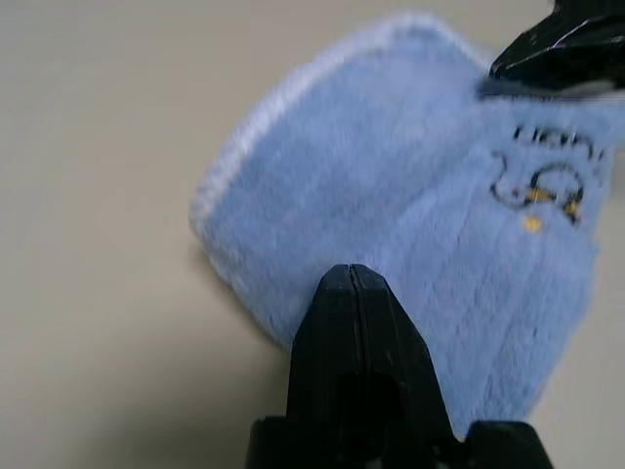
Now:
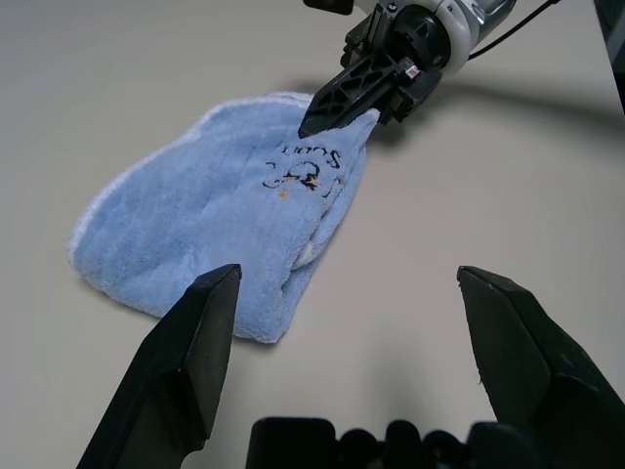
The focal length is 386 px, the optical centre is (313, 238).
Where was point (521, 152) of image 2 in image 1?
out of view
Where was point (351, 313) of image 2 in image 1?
[604, 449]
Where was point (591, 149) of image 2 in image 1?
out of view
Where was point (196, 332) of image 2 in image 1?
on the gripper
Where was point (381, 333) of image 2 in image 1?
out of view
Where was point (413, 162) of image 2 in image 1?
out of view
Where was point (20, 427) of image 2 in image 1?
out of view
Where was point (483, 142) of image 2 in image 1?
out of view
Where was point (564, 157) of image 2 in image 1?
out of view
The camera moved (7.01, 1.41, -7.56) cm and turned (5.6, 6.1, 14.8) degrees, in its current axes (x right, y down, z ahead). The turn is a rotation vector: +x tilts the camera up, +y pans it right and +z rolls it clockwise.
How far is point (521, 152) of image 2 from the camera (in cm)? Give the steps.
In image 1: out of view, so can't triangulate
Depth by eye ≈ 28.1 cm
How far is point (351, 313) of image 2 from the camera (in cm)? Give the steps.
In image 1: (604, 449)
Lens distortion: small
Corrected for the turn = (604, 449) rotated by (-5.6, -6.1, -14.8) degrees = (602, 405)
Parallax in x = 602 − 351 = 251 px
Pixels from centre = 602 − 313 = 289 px
Depth = (focal length × move right − pixels from centre × move ahead) ÷ parallax = (386 × 7.01 − 289 × (-7.56)) ÷ 251 = (2705.86 − (-2184.84)) ÷ 251 = 4890.7 ÷ 251 = 19.5 cm
